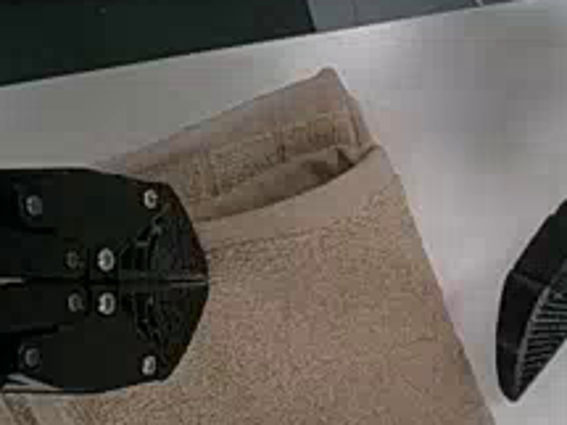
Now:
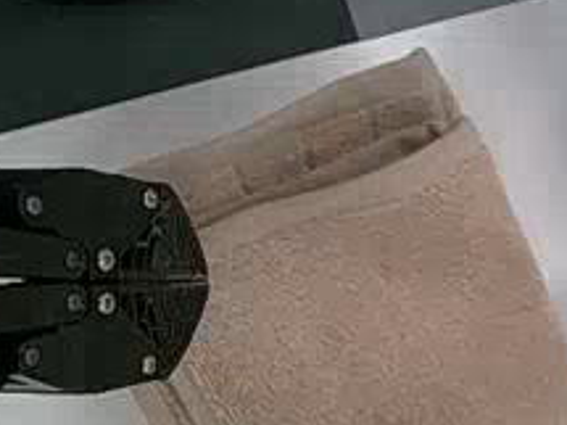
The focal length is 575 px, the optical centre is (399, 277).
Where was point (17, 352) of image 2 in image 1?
on the gripper
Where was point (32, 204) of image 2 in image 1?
on the gripper
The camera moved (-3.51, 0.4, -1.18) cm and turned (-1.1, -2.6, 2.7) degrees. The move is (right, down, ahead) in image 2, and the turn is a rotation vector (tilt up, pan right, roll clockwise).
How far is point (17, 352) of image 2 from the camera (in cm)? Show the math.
Match in image 1: it moves with the camera, so can't triangulate
Depth ≈ 12.4 cm
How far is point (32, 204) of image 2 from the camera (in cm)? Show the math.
Match in image 1: it moves with the camera, so can't triangulate
Depth ≈ 12.7 cm
